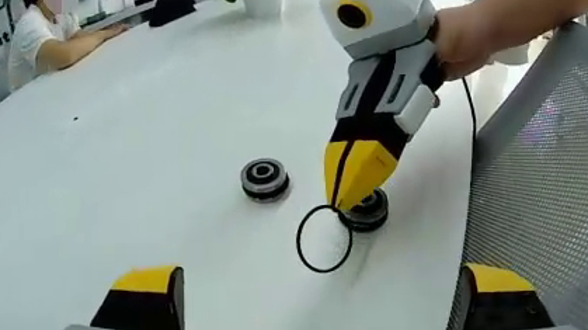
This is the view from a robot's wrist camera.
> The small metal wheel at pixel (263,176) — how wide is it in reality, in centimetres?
around 4.2 cm
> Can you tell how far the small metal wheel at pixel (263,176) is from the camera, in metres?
around 0.256 m
